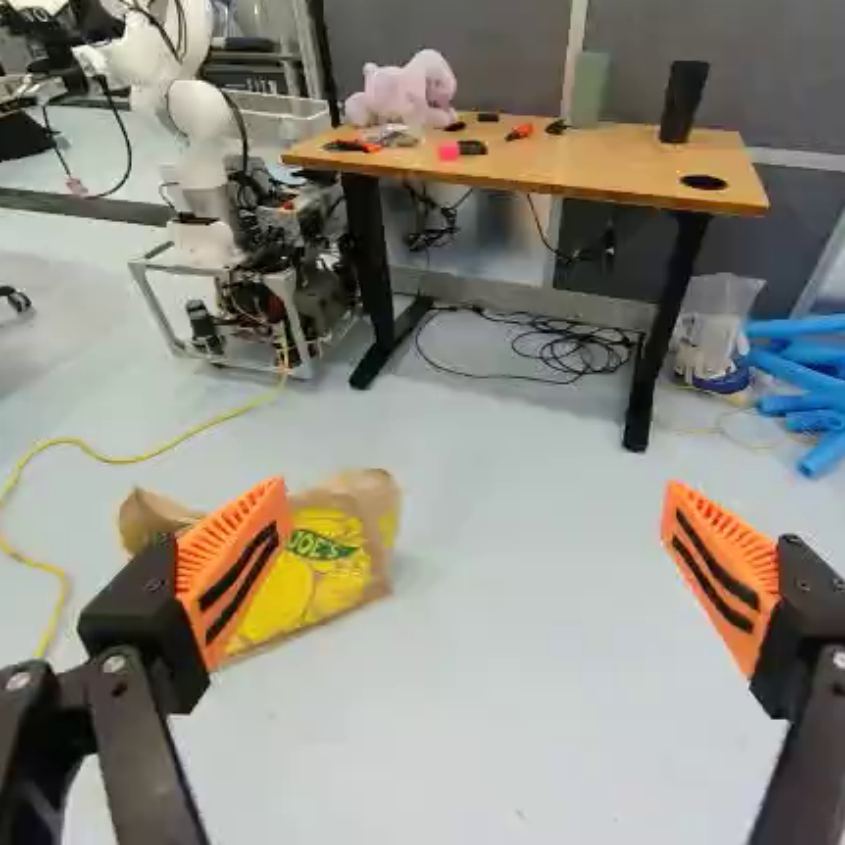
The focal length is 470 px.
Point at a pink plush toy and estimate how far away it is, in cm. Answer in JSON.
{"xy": [400, 93], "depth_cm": 116.6}
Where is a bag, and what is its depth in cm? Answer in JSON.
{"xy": [330, 559], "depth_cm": 89.5}
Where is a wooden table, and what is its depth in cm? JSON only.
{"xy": [614, 171], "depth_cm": 99.0}
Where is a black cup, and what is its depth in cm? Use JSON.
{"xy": [685, 100], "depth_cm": 109.7}
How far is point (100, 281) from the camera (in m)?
2.039
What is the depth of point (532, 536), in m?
1.112
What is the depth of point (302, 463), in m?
1.271
